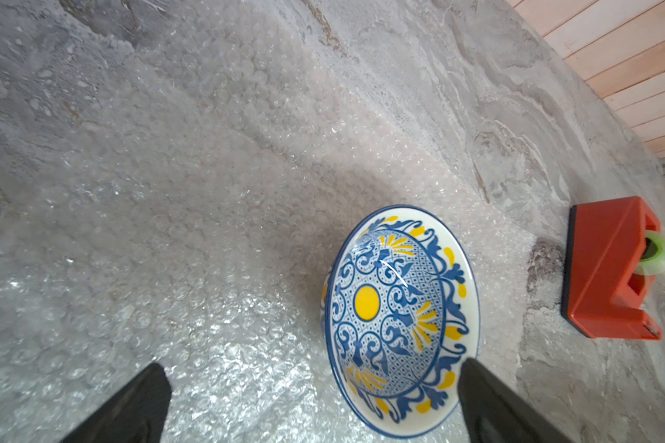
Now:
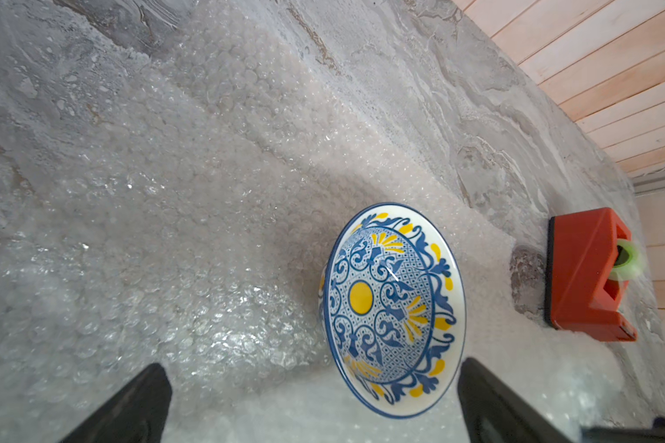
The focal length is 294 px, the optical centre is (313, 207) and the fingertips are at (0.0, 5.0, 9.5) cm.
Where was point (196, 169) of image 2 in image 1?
[188, 169]
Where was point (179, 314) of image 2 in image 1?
[173, 328]
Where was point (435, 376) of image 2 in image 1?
[444, 390]
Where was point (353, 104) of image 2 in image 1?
[360, 90]
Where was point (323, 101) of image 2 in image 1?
[329, 89]
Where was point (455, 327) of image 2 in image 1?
[467, 337]
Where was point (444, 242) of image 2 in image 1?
[459, 246]
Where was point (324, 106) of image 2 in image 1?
[329, 95]
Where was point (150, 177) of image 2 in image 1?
[137, 181]
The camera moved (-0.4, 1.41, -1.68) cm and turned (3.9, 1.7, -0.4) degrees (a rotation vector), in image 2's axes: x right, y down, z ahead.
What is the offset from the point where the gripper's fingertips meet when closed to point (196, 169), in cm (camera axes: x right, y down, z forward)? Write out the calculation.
Match in image 1: (188, 169)
Lens distortion: small
Without the rotation = (188, 169) rotated by (-3.9, -1.7, 0.4) degrees = (179, 188)
Shift in y = 188 − 169 = 19 px
Pixels from centre = 188 − 207 = -19 px
Depth = (focal length × move down − pixels from centre × move ahead) ÷ shift = (294 × 1.41 − (-19) × (-1.68)) ÷ 19 = (414.54 − 31.92) ÷ 19 = 382.62 ÷ 19 = 20.1 cm
Right of the camera = (x − centre x) × depth ÷ focal length = (196 − 313) × 20.1 ÷ 294 = -8.0 cm
Down from the camera = (y − centre y) × depth ÷ focal length = (169 − 207) × 20.1 ÷ 294 = -2.6 cm
From the fingertips = (right, down, depth) − fingertips = (-8.0, -2.6, 20.1) − (0.0, 5.0, 9.5) = (-8.0, -7.6, 10.6) cm
Between the fingers? no
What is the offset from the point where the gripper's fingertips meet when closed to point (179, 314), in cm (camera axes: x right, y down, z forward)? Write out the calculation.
Match in image 1: (173, 328)
Lens distortion: small
Without the rotation = (173, 328) rotated by (-3.9, -1.7, 0.4) degrees = (157, 353)
Shift in y = 353 − 314 = 39 px
Pixels from centre = 353 − 207 = 146 px
Depth = (focal length × move down − pixels from centre × move ahead) ÷ shift = (294 × 1.41 − 146 × (-1.68)) ÷ 39 = (414.54 − (-245.28)) ÷ 39 = 659.82 ÷ 39 = 16.9 cm
Right of the camera ≈ -7.7 cm
Down from the camera ≈ 5.7 cm
From the fingertips = (right, down, depth) − fingertips = (-7.7, 5.7, 16.9) − (0.0, 5.0, 9.5) = (-7.7, 0.7, 7.4) cm
Between the fingers? no
